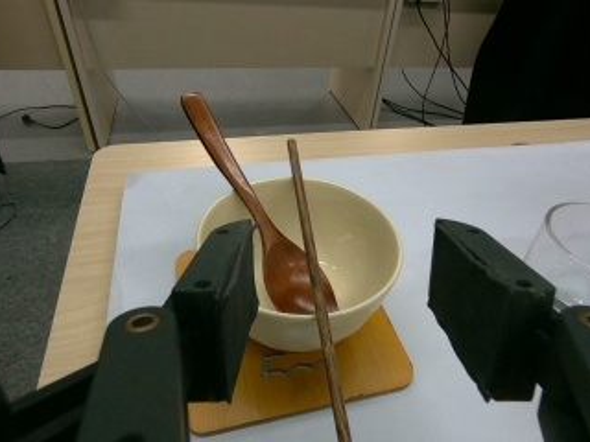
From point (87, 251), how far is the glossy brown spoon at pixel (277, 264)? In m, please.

0.185 metres

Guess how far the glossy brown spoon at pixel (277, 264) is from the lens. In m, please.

0.252 metres

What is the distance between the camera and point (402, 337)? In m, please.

0.267 metres

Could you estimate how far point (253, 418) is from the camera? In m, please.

0.218 metres

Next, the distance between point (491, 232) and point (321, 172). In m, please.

0.176 metres

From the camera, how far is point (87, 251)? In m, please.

0.340 metres

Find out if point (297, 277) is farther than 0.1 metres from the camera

yes

